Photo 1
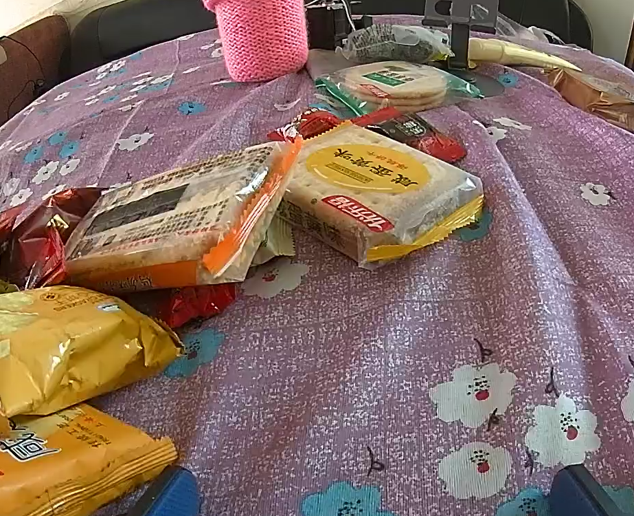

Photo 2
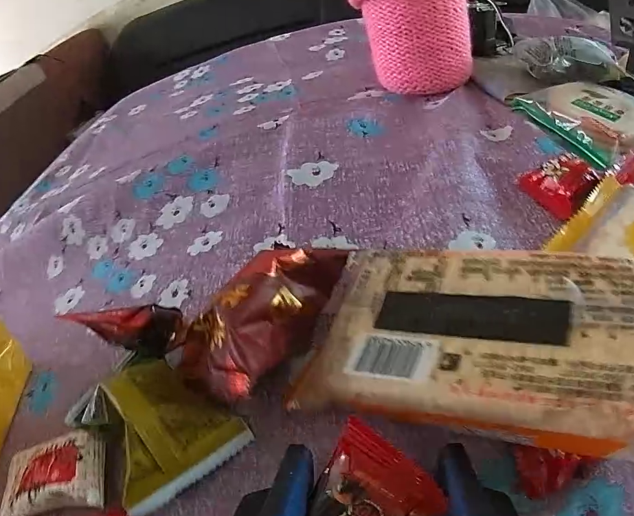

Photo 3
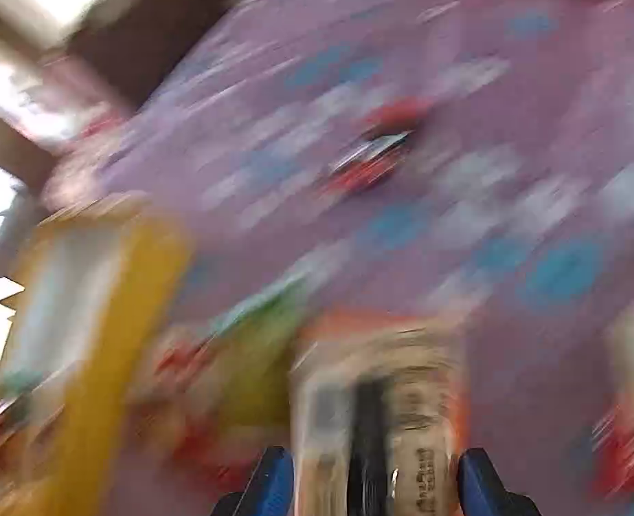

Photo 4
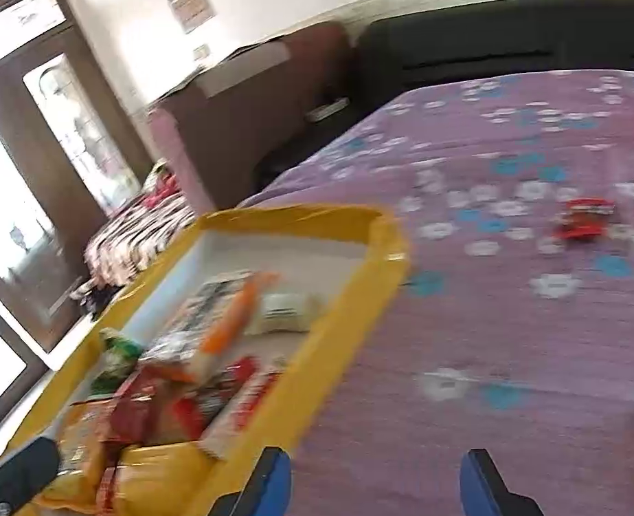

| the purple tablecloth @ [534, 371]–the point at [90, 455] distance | 0.286 meters. |
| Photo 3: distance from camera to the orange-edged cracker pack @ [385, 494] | 0.102 meters. |
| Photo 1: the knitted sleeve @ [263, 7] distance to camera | 0.315 meters. |
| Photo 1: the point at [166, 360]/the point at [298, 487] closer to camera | The point at [298, 487]. |
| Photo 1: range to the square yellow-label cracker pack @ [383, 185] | 0.174 meters. |
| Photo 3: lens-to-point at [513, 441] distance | 0.113 meters. |
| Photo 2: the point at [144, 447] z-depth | 0.122 meters. |
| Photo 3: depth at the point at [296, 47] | 0.339 meters. |
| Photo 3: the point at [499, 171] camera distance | 0.162 meters. |
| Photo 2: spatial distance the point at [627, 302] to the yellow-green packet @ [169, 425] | 0.146 meters. |
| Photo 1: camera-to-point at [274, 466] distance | 0.110 meters. |
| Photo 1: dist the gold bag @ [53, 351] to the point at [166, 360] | 0.042 meters. |
